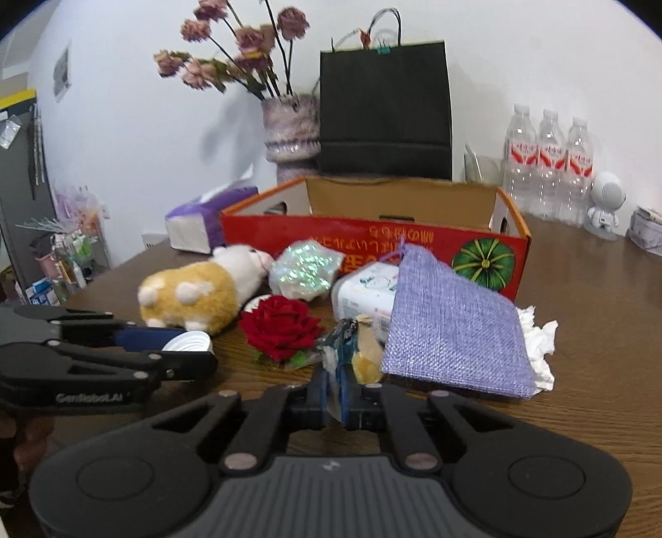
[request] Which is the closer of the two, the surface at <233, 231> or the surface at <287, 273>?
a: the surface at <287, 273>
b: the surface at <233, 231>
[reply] a: the surface at <287, 273>
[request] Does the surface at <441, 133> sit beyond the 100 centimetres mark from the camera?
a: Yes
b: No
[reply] b: No
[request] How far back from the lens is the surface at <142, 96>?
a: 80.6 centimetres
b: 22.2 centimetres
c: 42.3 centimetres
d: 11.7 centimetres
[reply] a: 80.6 centimetres
